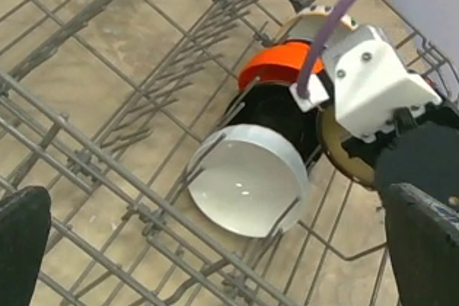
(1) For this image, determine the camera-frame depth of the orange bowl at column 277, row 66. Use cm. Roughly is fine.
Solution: 58 centimeters
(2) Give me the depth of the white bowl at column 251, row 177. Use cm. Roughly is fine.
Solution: 54 centimeters
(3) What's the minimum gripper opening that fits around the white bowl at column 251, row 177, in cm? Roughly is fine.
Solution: 11 centimeters
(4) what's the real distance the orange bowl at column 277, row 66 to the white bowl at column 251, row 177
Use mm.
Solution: 119 millimeters
